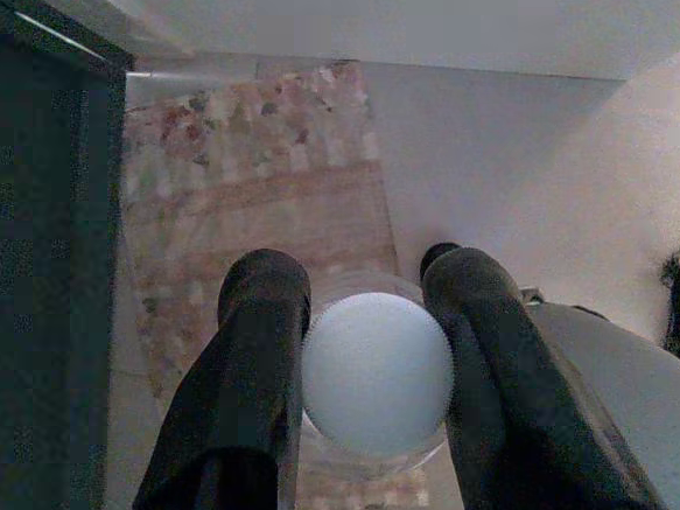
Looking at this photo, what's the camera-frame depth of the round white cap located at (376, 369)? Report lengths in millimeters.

80 mm

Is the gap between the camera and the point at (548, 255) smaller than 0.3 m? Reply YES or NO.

NO

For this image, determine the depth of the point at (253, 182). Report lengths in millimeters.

650 mm

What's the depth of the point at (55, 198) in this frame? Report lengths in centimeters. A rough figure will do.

60 cm

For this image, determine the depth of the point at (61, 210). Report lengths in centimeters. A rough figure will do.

61 cm

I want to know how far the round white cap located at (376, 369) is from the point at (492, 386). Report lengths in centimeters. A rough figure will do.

2 cm

